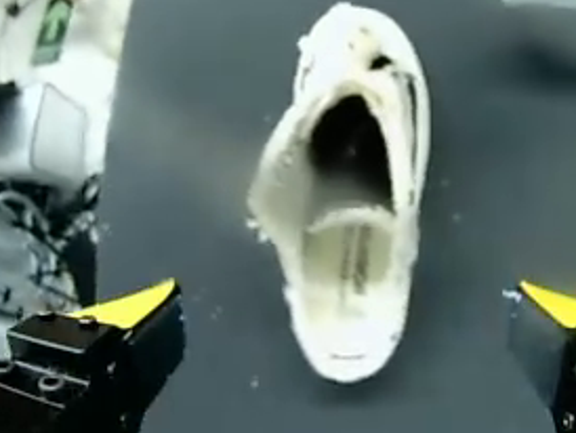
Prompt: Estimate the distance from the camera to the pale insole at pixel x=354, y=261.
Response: The camera is 12.0 in from the pale insole at pixel x=354, y=261.

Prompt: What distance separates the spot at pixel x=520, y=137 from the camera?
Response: It's about 12.4 in away.

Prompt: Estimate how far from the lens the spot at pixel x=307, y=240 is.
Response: The depth is 10.8 in.

